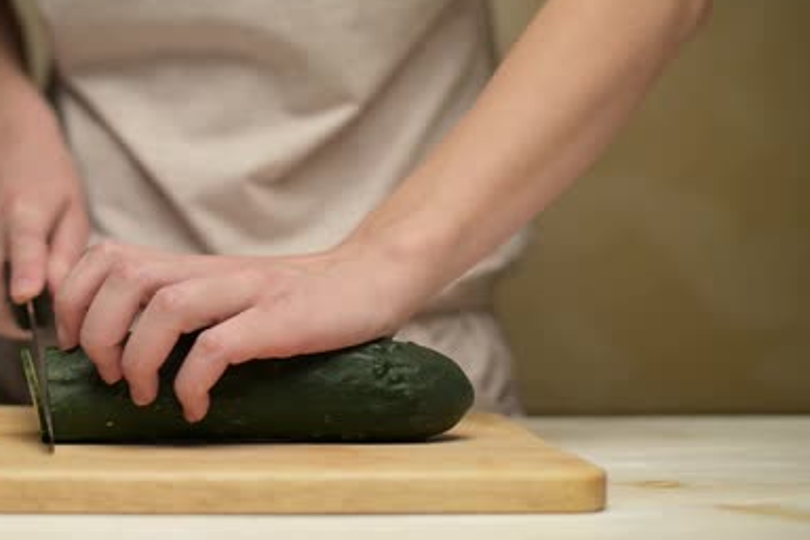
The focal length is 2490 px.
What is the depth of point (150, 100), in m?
1.449
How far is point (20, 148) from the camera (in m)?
1.488
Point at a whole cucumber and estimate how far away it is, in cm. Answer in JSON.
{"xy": [271, 397], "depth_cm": 113.1}
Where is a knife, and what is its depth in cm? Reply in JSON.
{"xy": [36, 359], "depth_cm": 119.1}
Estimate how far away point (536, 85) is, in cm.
122.3
